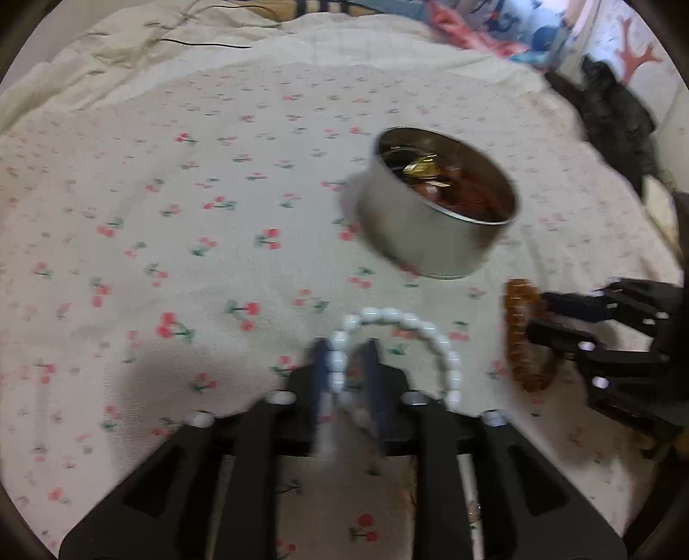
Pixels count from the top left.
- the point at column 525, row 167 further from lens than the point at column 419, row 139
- Yes
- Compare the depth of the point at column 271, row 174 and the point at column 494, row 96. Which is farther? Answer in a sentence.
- Of the pair the point at column 271, row 174 and the point at column 494, row 96, the one farther out is the point at column 494, row 96.
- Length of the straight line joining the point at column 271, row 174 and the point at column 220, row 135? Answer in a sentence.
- The vector from the point at column 271, row 174 to the point at column 220, row 135 has a length of 76 millimetres.
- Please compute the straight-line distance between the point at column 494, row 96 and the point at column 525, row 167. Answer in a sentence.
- The distance from the point at column 494, row 96 to the point at column 525, row 167 is 279 millimetres.
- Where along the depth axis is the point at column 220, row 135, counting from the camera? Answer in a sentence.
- The point at column 220, row 135 is at a depth of 184 millimetres.
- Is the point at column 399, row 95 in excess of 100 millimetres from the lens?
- Yes
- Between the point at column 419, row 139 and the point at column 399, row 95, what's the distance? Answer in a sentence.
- The point at column 419, row 139 and the point at column 399, row 95 sit about 173 millimetres from each other.
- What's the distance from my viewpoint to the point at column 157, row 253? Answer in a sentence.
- The depth of the point at column 157, row 253 is 120 millimetres.
